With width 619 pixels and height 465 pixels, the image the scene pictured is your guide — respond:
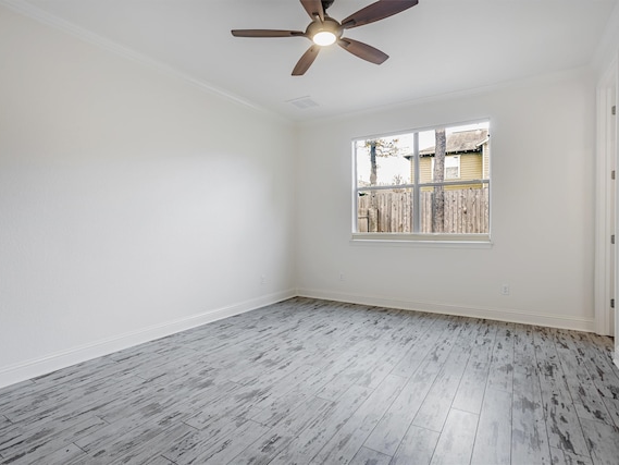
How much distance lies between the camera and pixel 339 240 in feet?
16.3

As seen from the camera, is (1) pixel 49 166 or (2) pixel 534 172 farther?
(2) pixel 534 172

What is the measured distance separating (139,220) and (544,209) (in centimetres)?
425

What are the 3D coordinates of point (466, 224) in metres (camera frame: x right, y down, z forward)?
(1.98, -0.10, 4.16)

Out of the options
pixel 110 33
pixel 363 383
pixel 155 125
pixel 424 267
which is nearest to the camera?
pixel 363 383

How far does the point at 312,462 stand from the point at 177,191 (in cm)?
292

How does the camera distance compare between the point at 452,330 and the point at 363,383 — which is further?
the point at 452,330

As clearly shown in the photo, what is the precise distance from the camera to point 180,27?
2767 millimetres

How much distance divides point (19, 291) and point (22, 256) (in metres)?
0.26

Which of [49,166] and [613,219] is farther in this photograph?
[613,219]

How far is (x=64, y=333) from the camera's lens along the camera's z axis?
271 centimetres

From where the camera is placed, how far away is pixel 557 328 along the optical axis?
3525 millimetres

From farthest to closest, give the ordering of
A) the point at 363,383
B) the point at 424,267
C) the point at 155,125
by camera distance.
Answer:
the point at 424,267 → the point at 155,125 → the point at 363,383

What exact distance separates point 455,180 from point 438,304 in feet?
5.27

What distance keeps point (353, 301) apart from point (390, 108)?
2.77m

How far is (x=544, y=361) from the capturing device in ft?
8.92

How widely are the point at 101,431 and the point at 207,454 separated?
0.67m

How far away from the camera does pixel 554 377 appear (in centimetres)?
242

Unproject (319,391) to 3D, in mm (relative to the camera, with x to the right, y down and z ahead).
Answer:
(69, 1086, 2271)

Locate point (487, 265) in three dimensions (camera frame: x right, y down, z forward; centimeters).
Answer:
(213, 39, 393)

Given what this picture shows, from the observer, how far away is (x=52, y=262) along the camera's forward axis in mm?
2651

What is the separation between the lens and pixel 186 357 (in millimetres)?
2886

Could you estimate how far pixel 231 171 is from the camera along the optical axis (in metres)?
4.26
